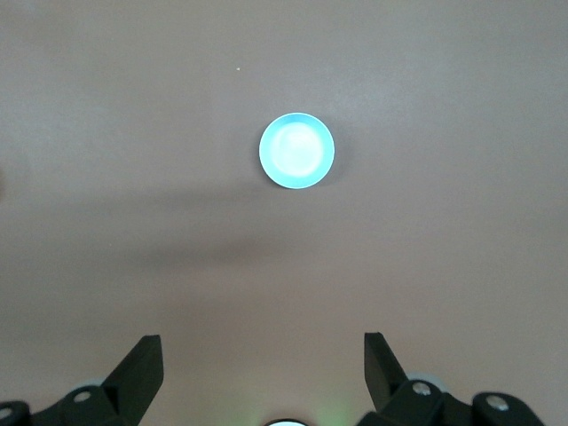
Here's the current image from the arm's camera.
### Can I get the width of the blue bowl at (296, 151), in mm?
The width across the blue bowl at (296, 151) works out to 125 mm.

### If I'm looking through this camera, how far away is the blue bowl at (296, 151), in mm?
The blue bowl at (296, 151) lies at roughly 582 mm from the camera.

